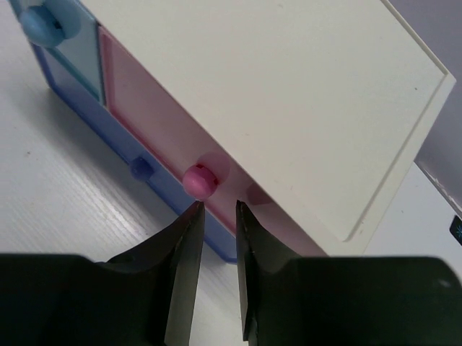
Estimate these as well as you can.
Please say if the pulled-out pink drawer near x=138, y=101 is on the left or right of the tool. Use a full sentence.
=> In the photo, the pulled-out pink drawer is found to the left of the gripper.
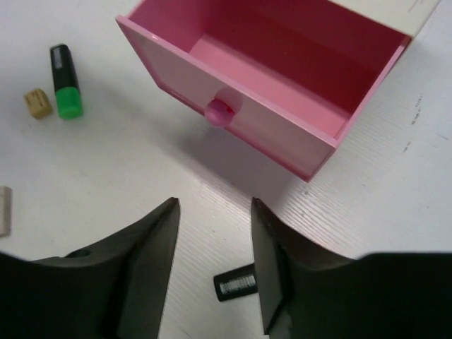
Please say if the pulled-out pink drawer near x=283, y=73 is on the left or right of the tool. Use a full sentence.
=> In the photo, the pulled-out pink drawer is found to the right of the gripper.
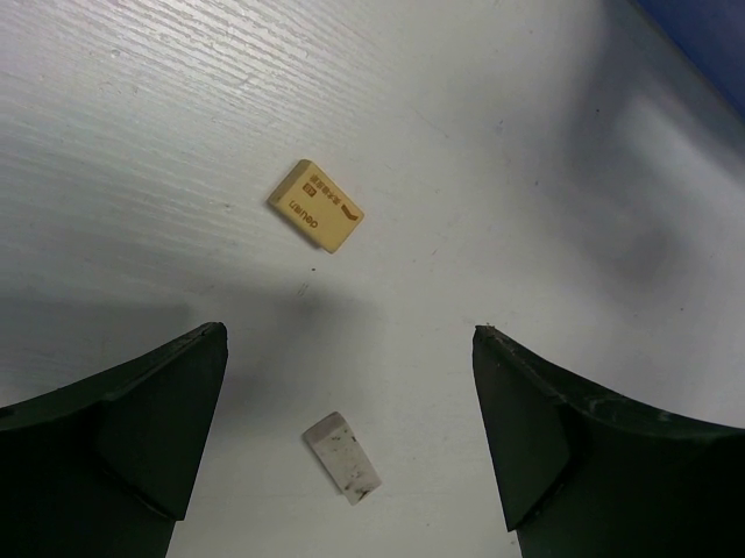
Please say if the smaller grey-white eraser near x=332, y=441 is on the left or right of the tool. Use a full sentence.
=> In the photo, the smaller grey-white eraser near x=332, y=441 is found to the left of the gripper.
